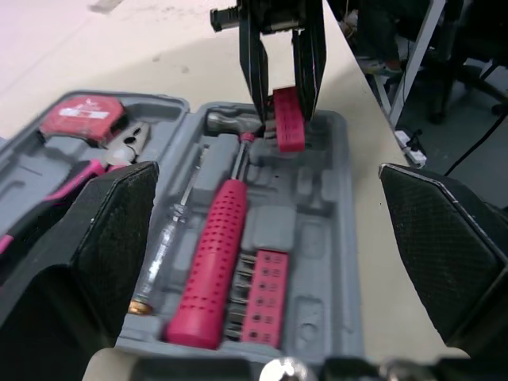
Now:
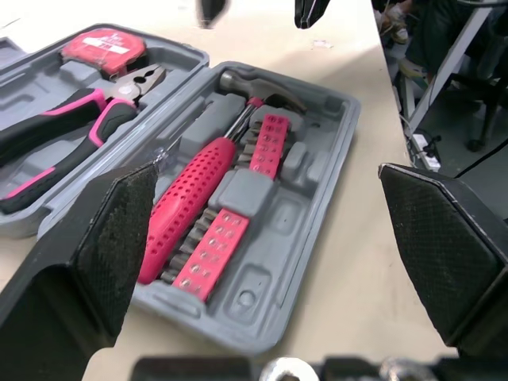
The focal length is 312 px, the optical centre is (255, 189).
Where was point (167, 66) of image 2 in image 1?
[150, 120]
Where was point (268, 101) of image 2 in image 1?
[259, 133]
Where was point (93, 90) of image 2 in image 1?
[88, 161]
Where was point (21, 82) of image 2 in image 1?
[6, 170]
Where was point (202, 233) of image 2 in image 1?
[247, 280]
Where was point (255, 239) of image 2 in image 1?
[297, 271]
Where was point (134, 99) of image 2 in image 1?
[132, 161]
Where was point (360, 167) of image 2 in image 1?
[364, 176]
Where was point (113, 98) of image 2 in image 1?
[111, 166]
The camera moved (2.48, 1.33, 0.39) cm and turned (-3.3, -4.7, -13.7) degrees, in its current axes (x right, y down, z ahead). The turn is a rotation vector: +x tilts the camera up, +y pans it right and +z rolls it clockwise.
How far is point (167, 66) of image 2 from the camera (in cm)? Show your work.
In image 1: (150, 120)
Lens distortion: small
With the camera's turn undone = (150, 120) rotated by (3.3, 4.7, 13.7) degrees = (197, 83)
Shift in x = 197 − 167 = 30 px
Pixels from centre = 197 − 255 = -58 px
Depth = (focal length × move right − pixels from centre × move ahead) ÷ shift = (312 × 2.48 − (-58) × 0.39) ÷ 30 = (773.76 − (-22.62)) ÷ 30 = 796.38 ÷ 30 = 26.5 cm
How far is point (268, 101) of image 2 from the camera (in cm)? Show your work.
In image 1: (259, 133)
Lens distortion: small
With the camera's turn undone = (259, 133) rotated by (3.3, 4.7, 13.7) degrees = (300, 120)
Shift in x = 300 − 268 = 32 px
Pixels from centre = 300 − 255 = 45 px
Depth = (focal length × move right − pixels from centre × move ahead) ÷ shift = (312 × 2.48 − 45 × 0.39) ÷ 32 = (773.76 − 17.55) ÷ 32 = 756.21 ÷ 32 = 23.6 cm
